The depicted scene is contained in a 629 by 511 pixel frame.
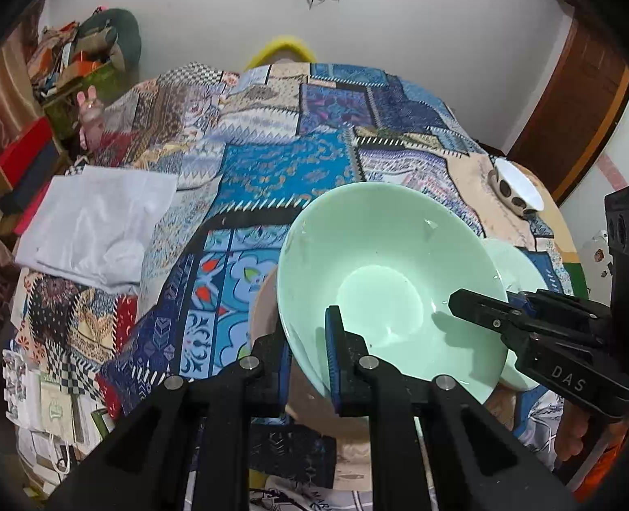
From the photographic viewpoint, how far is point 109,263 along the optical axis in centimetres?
35.4

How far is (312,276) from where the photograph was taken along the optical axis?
0.442 ft

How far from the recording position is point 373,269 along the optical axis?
164mm

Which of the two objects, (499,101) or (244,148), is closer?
(244,148)

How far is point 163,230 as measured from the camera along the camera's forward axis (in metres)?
0.323

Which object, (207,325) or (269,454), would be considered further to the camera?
(207,325)

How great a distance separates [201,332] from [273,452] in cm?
11.7

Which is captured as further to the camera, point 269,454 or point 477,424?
point 269,454

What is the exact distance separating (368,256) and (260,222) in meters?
0.142

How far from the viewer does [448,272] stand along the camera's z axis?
0.155 m

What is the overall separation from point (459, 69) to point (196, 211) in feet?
6.177

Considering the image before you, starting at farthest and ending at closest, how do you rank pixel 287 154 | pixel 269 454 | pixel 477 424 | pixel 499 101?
pixel 499 101 → pixel 287 154 → pixel 269 454 → pixel 477 424

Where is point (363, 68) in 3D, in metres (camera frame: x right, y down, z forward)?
(0.166, -0.626, 0.652)

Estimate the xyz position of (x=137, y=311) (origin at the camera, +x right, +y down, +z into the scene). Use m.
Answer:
(-0.234, 0.075, 0.264)

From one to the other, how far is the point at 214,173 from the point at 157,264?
226mm

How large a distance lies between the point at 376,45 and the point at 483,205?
137.3cm

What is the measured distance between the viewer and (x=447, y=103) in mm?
1408

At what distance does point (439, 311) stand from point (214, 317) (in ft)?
0.594

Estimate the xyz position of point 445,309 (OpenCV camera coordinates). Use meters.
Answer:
(0.090, 0.037, 0.152)

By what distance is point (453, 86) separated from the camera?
127.8 cm

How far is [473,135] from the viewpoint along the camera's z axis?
5.435ft

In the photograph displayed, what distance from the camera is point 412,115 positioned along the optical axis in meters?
0.559

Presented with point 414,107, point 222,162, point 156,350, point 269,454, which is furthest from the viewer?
point 414,107
